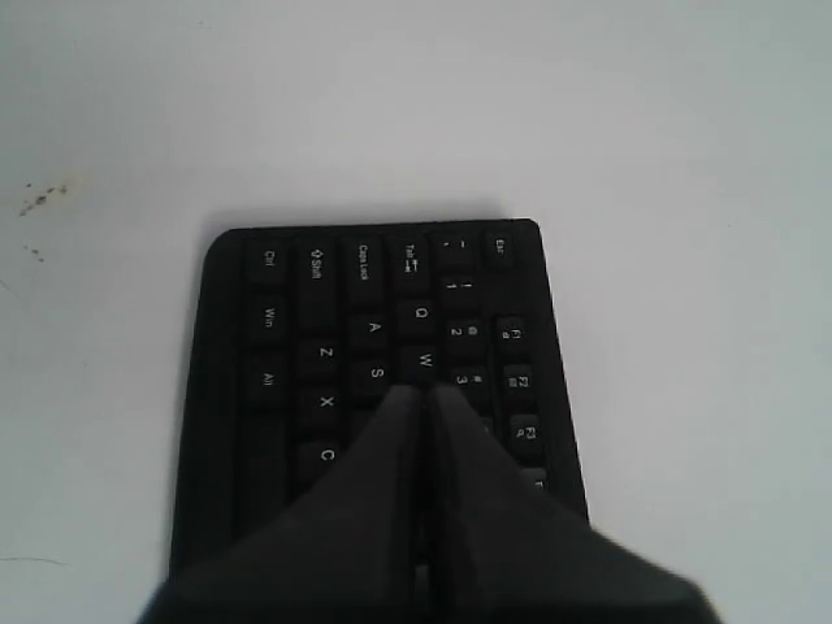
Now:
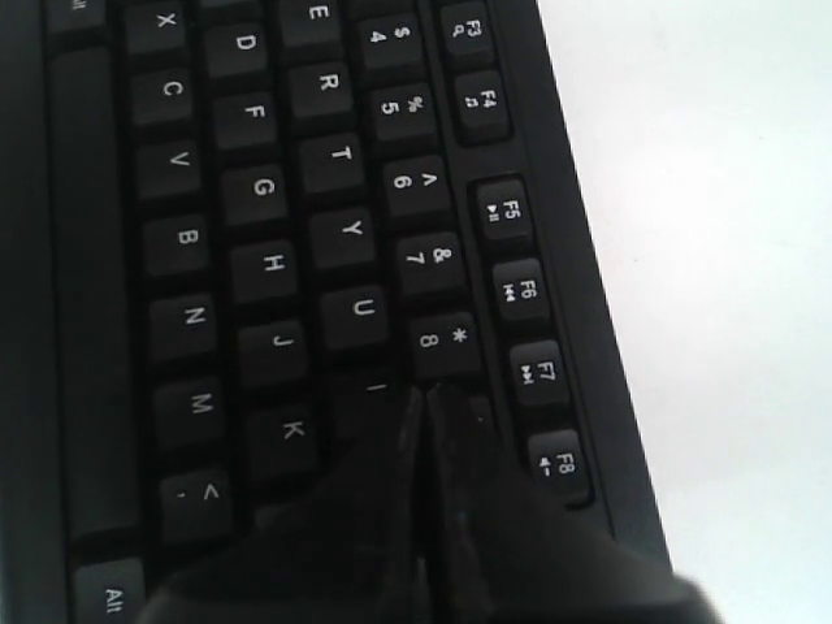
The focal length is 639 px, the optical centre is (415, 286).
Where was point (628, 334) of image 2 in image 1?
out of view
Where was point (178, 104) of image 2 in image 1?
[331, 466]
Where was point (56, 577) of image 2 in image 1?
out of view
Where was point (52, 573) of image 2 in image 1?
out of view
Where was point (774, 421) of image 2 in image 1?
out of view
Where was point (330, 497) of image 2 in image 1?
on the gripper
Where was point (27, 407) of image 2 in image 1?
out of view
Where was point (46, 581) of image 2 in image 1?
out of view
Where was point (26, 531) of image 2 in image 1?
out of view
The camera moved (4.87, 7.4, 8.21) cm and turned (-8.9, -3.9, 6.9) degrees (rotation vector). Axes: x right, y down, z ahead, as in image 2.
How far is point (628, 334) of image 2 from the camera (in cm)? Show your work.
Same point in image 1: out of view, so can't triangulate
Depth ≈ 16.8 cm
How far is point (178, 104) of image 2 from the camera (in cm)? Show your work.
Same point in image 1: (331, 466)
Lens distortion: small
Without the rotation = (331, 466) rotated by (8.9, 3.9, -6.9) degrees = (392, 368)
Shift in y = 368 - 104 = 264 px
Pixels from centre = 368 - 286 = 82 px
Depth = (focal length × move down - pixels from centre × move ahead) / shift = (639 × 7.4 - 82 × 8.21) / 264 = (4728.6 - 673.22) / 264 = 4055.38 / 264 = 15.4 cm
